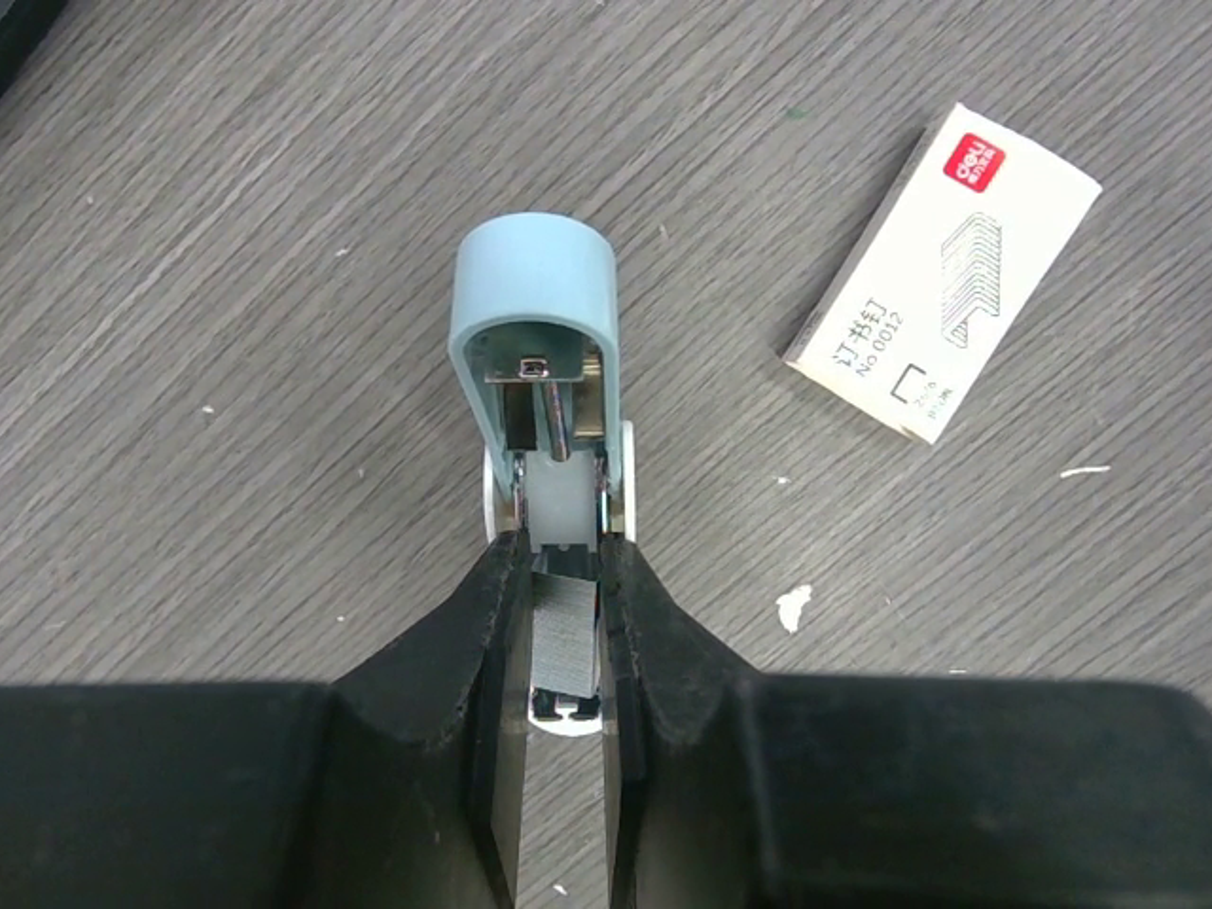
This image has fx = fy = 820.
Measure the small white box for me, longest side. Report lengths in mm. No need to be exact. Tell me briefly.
55 millimetres.
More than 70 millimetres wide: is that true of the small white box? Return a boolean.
false
